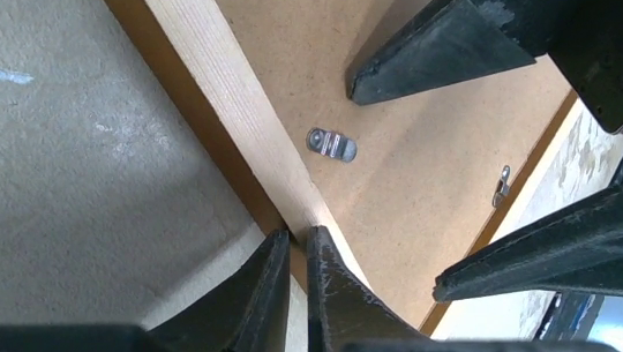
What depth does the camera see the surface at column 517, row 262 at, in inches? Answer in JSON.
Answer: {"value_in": 4.5}
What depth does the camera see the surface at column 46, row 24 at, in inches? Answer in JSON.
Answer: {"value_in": 4.2}
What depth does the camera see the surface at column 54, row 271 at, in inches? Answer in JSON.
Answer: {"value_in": 4.7}
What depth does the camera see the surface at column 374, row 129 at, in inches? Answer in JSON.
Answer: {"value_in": 6.9}
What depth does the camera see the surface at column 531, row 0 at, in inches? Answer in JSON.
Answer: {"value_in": 5.7}
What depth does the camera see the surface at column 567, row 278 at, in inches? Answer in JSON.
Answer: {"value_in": 5.0}
